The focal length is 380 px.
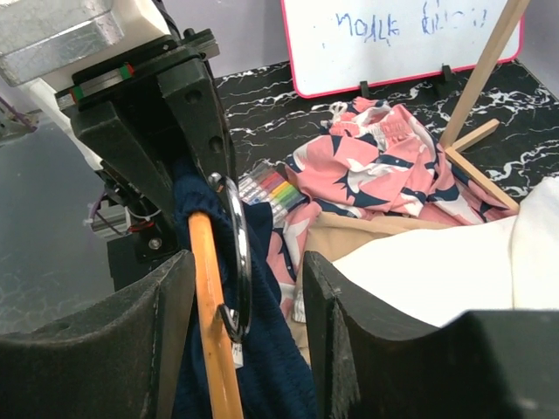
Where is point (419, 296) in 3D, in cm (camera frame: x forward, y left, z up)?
(47.1, -17.3, -10.7)

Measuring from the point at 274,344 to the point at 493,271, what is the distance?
363mm

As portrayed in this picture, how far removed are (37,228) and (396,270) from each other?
0.571m

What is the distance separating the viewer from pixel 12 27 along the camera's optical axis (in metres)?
0.114

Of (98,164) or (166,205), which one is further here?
(98,164)

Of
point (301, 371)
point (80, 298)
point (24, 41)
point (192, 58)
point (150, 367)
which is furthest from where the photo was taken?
point (80, 298)

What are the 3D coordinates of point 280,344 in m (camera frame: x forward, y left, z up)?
(0.235, -0.001, -0.084)

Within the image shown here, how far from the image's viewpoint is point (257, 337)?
0.230 metres

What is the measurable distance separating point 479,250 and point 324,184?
0.763 feet

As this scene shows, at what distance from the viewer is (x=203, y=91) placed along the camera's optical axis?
0.564 ft

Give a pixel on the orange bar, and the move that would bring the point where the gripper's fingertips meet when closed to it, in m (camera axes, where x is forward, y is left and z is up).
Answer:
(206,288), offset (0.016, 0.019, -0.016)

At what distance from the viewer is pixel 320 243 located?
54.3 cm

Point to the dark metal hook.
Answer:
[241, 253]

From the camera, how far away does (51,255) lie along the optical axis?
0.591 m

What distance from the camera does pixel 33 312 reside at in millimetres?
543

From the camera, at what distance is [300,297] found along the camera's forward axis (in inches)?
19.20

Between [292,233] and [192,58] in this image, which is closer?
[192,58]

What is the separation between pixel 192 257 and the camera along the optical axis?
0.449 ft

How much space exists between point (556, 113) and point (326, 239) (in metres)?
0.509
